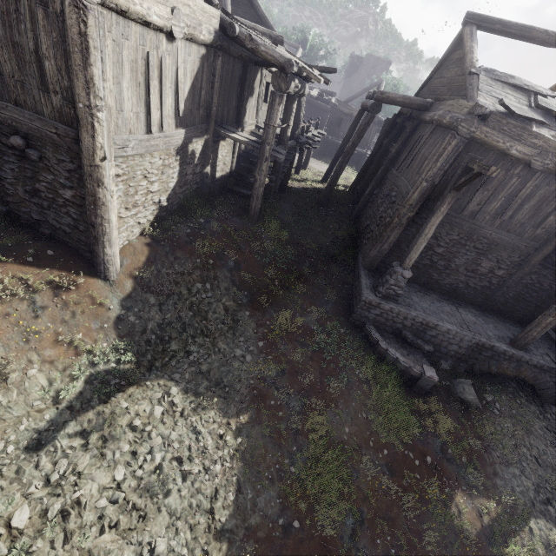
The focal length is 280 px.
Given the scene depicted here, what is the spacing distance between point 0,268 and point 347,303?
9.62 metres

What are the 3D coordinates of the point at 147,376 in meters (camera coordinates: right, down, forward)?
(-3.13, 2.36, 6.66)

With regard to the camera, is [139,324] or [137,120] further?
[139,324]

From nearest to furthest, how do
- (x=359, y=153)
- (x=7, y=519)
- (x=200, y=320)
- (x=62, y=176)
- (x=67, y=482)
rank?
(x=7, y=519) < (x=67, y=482) < (x=62, y=176) < (x=200, y=320) < (x=359, y=153)

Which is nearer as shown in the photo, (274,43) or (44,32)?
(44,32)

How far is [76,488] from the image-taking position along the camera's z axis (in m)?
4.96

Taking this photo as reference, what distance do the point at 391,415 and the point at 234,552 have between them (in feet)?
15.3

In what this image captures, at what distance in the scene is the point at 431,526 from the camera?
6.22 meters

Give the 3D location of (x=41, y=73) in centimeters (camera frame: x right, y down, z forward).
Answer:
(-418, -362, 491)

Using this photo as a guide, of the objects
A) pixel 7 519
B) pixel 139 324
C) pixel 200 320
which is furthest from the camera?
pixel 200 320

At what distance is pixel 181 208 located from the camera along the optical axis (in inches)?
368

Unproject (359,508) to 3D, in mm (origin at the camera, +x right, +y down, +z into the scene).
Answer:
(1783, 5062, 6102)

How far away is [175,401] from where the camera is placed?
6.45m

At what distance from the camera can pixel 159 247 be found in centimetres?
788

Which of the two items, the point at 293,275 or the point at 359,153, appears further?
the point at 359,153

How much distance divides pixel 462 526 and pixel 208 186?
41.3 feet

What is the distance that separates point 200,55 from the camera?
7770 mm

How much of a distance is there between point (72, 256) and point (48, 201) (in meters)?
1.27

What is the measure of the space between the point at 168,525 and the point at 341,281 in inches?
352

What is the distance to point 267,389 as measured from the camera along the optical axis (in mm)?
7359

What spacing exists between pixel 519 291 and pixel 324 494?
1055 centimetres

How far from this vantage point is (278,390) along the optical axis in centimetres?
743

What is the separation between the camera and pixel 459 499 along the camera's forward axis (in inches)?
269
